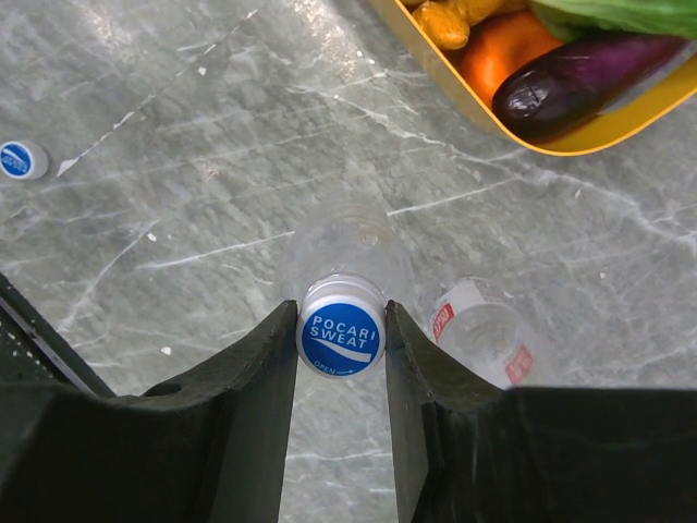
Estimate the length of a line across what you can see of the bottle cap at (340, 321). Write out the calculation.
Physical span ~ 3.3 cm
Edge pixels: (339, 378), (342, 274)
Apparent span = sqrt((342 - 339)**2 + (378 - 274)**2) = 104 px
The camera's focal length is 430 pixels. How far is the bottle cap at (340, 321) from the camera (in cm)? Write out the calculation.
Depth = focal length * physical span / apparent span = 430 * 3.3 / 104 = 13.6 cm
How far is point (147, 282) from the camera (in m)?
0.375
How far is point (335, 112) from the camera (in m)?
0.334
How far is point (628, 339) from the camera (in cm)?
38.2
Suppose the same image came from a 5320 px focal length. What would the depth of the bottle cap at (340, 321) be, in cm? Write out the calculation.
Depth = focal length * physical span / apparent span = 5320 * 3.3 / 104 = 168.8 cm
